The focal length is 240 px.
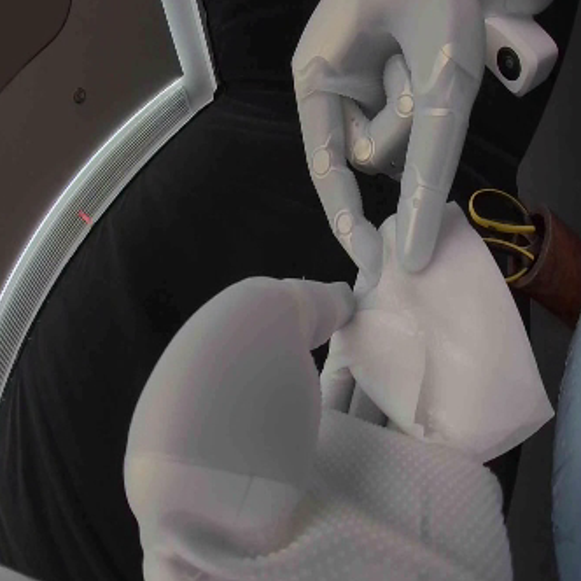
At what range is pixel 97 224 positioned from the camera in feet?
3.33

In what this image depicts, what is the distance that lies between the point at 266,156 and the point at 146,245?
59.9 centimetres

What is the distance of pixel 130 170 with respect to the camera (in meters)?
1.11

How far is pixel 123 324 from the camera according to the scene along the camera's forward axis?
0.74 metres

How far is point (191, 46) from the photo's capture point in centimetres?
105.7

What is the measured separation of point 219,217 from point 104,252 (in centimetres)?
61.3

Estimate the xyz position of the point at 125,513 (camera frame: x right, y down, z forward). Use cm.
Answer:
(-49.5, 52.7, 48.1)

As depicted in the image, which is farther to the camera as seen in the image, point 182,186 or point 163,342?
point 182,186

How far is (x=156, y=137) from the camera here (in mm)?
1165

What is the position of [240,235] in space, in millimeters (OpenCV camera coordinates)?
(-175, -156, 817)

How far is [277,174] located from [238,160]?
219 millimetres

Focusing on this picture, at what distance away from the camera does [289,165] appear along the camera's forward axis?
92.7cm

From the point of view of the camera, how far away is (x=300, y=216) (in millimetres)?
808

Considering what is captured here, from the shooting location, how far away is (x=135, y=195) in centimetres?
104.4

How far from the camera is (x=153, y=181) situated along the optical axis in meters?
1.06

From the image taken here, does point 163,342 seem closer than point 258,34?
Yes

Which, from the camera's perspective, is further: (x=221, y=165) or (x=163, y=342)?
(x=221, y=165)

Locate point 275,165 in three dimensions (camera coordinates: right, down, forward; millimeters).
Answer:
(-63, -420, 944)

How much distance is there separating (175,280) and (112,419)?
1.443ft

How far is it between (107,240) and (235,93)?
104.1 centimetres

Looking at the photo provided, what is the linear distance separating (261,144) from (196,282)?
24.05 inches
